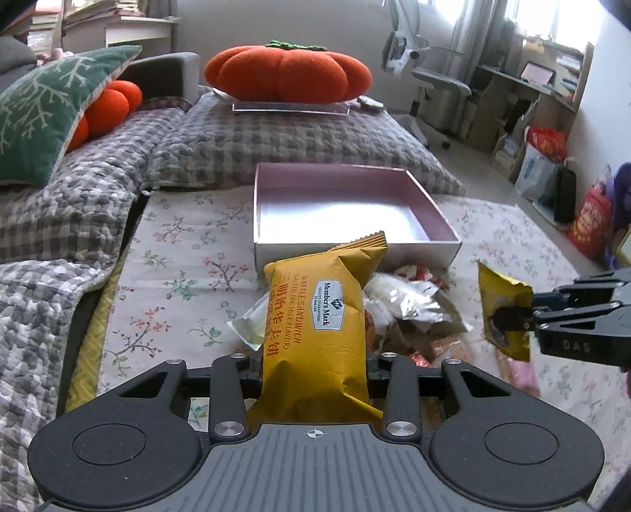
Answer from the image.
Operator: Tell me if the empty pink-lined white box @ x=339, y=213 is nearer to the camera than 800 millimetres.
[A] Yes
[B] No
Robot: A
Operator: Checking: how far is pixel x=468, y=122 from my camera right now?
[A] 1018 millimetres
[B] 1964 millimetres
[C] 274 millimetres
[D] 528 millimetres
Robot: B
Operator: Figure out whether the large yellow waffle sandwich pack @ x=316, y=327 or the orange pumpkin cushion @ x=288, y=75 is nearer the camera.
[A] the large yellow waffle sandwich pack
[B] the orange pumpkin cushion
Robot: A
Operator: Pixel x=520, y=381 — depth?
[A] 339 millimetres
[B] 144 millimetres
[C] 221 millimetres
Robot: C
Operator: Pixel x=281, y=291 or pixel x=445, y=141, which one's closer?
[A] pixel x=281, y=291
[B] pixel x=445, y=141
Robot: A
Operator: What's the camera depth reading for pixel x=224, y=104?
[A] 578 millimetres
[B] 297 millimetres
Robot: A
